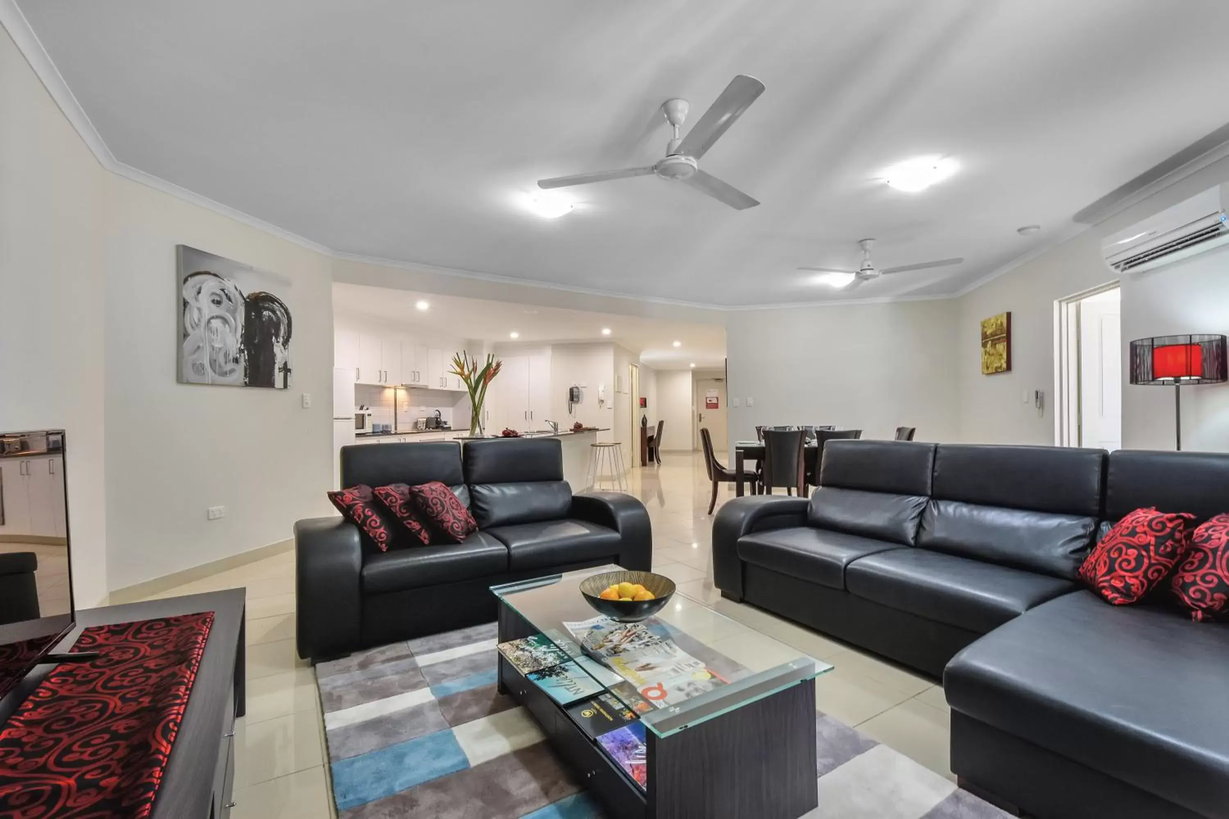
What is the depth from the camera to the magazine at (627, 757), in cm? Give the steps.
Opposite edges: (596, 736), (646, 786)
True size across the line of sight ≈ 19.7 cm
Size in the image = √((646 - 596)² + (786 - 736)²) = 71 px
Focal length ≈ 520 px
Depth = focal length · true size / size in the image = 520 · 19.7 / 71 = 144.3 cm
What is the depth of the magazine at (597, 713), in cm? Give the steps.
Opposite edges: (566, 710), (638, 718)
True size across the line of sight ≈ 21.7 cm
Size in the image = √((638 - 566)² + (718 - 710)²) = 72 px
Depth = focal length · true size / size in the image = 520 · 21.7 / 72 = 156.7 cm
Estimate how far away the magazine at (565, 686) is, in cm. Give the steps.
Opposite edges: (527, 676), (603, 689)
True size across the line of sight ≈ 24.8 cm
Size in the image = √((603 - 527)² + (689 - 676)²) = 77 px
Depth = focal length · true size / size in the image = 520 · 24.8 / 77 = 167.5 cm
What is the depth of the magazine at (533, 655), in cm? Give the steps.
Opposite edges: (497, 647), (569, 658)
True size across the line of sight ≈ 26.0 cm
Size in the image = √((569 - 497)² + (658 - 647)²) = 73 px
Depth = focal length · true size / size in the image = 520 · 26.0 / 73 = 185.2 cm
